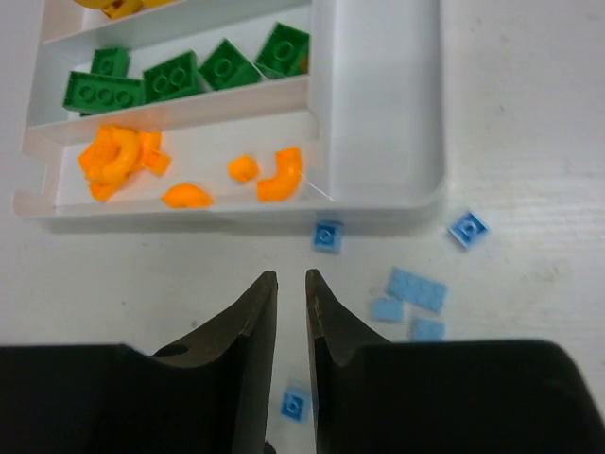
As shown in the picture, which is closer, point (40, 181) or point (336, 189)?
point (336, 189)

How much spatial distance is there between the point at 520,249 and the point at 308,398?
0.150 m

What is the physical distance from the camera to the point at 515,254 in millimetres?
200

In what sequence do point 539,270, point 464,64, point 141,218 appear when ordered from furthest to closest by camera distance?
point 141,218, point 464,64, point 539,270

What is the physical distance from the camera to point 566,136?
0.199 meters

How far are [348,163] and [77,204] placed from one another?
242mm

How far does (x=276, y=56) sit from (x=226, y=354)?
0.220 metres

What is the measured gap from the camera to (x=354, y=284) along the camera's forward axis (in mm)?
229

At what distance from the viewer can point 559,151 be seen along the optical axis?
0.199 m

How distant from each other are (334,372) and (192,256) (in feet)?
0.814

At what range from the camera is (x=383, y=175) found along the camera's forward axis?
23.0cm

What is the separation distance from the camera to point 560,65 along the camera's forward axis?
20.6 cm

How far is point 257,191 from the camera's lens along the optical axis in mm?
247

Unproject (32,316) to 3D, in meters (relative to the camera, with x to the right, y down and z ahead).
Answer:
(-0.241, 0.077, 0.327)

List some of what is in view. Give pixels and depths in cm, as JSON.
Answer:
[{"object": "white tray", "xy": [378, 203], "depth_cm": 18.7}]

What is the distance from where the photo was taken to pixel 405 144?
0.749ft

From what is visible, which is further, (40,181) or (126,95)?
(40,181)

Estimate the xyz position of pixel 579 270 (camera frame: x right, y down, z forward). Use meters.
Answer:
(0.140, 0.021, 0.188)
